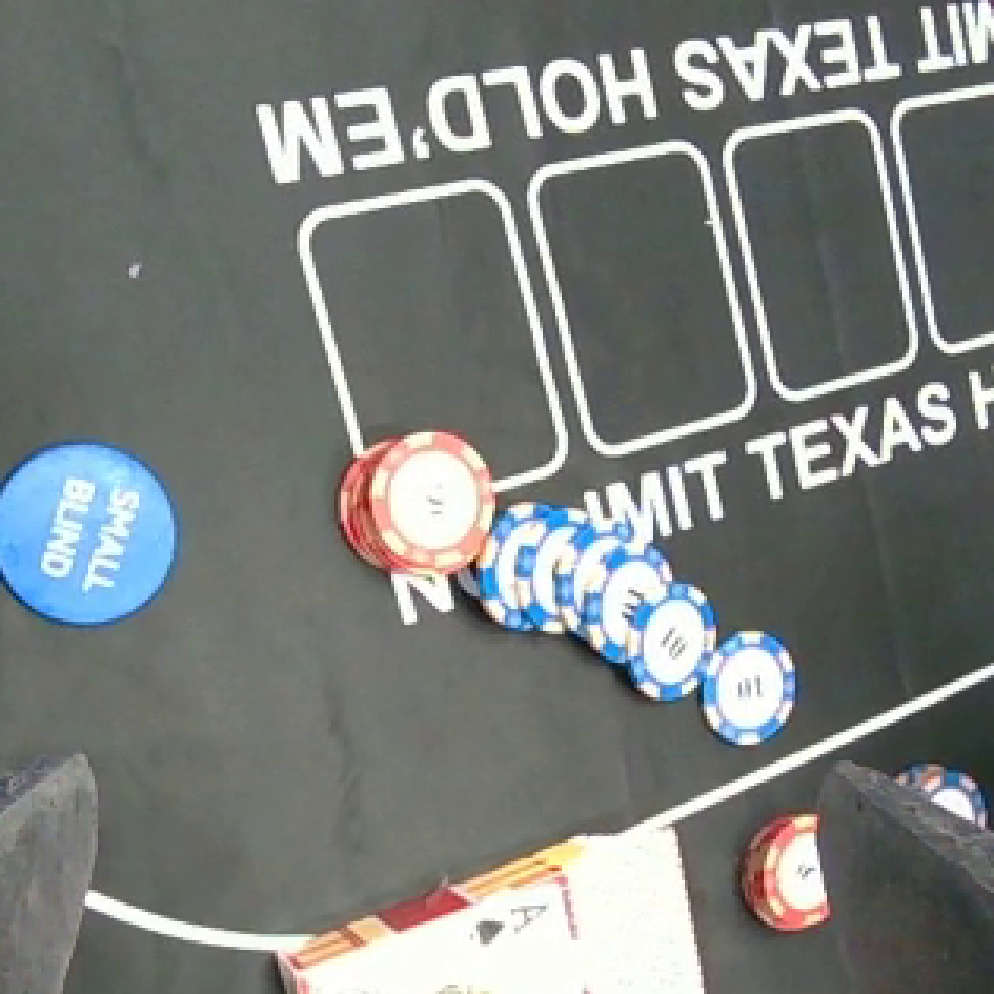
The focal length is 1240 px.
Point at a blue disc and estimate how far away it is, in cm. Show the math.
Pixel: (83, 534)
Opposite edges: (83, 443), (83, 623)
Apparent size = 623 - 443 = 180 px
True size ~ 4.9 cm
Depth = focal length * true size / apparent size = 1240 * 4.9 / 180 = 33.8 cm
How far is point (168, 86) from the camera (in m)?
0.342
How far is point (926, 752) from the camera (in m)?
0.478
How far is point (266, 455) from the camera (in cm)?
36.0
